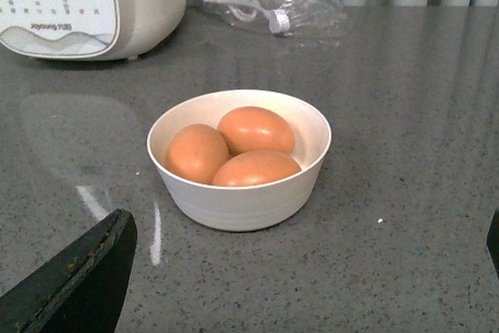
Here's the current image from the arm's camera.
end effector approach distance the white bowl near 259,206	11.6 cm
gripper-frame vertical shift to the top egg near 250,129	8.3 cm down
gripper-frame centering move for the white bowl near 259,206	1.4 cm to the left and 9.6 cm down
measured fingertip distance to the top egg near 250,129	20.1 cm
